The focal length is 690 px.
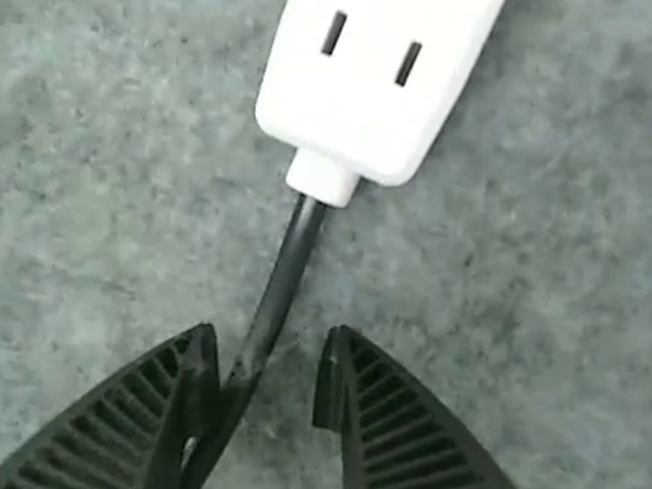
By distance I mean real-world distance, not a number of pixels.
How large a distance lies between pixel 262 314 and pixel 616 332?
62mm

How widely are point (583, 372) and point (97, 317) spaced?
0.293ft

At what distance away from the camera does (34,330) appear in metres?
0.130

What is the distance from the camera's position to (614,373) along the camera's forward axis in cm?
12.5

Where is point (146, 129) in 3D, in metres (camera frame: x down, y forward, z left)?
(-0.022, 0.128, 0.034)

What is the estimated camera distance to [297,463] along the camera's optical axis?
0.128 metres

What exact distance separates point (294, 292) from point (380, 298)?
0.016 m

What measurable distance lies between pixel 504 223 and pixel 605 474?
47 millimetres

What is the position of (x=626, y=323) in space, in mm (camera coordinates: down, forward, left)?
(14, 125, -52)

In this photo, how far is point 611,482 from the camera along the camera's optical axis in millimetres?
126

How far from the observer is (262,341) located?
123 millimetres

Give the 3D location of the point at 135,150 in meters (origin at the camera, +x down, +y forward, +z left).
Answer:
(-0.018, 0.128, 0.036)

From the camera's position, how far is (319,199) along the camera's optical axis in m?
0.119

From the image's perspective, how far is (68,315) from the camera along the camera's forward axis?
0.426ft

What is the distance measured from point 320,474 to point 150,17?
91 mm

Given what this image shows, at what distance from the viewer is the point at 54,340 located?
0.130 m

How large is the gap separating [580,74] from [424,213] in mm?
36

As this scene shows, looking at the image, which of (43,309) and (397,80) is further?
(43,309)

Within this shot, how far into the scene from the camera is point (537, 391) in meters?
0.126
